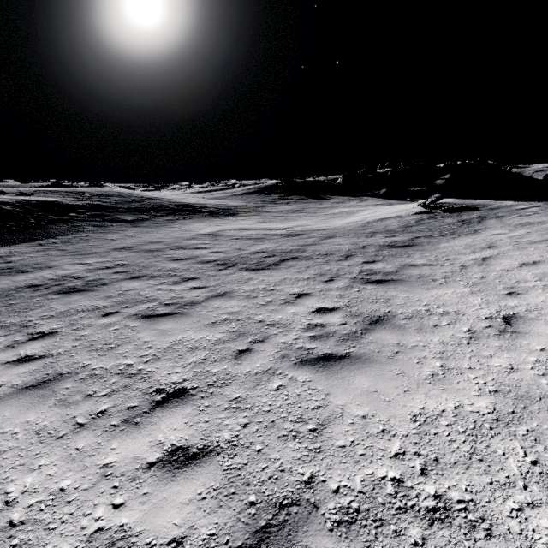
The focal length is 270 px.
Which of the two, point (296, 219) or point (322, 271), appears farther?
point (296, 219)

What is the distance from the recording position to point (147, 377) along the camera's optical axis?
166 inches

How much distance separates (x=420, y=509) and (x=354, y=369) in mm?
1931

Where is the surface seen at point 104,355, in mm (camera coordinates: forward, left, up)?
(4910, 3046, -1465)

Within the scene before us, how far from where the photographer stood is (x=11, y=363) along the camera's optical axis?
486 centimetres

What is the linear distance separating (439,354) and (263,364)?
2748 mm

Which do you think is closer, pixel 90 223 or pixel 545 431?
pixel 545 431

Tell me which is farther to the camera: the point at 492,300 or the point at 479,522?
the point at 492,300

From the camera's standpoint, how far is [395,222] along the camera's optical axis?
50.2ft

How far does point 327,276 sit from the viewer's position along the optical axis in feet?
27.7

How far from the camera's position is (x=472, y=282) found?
685cm

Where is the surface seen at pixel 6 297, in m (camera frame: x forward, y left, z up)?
(8.34, 8.14, -0.72)

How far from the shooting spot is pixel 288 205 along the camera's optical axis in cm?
3050

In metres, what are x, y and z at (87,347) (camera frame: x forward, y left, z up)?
(5.25, 3.57, -1.40)

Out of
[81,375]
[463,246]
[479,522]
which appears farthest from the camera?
[463,246]

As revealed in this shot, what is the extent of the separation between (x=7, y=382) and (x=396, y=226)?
15352 mm

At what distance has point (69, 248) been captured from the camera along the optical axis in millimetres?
14109

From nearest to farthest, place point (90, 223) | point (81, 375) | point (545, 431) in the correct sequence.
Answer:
point (545, 431), point (81, 375), point (90, 223)

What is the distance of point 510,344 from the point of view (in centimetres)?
423

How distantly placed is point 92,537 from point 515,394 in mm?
4498

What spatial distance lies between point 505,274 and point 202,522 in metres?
8.28

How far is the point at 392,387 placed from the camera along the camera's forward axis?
3.64 m

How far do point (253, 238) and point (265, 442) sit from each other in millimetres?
13219
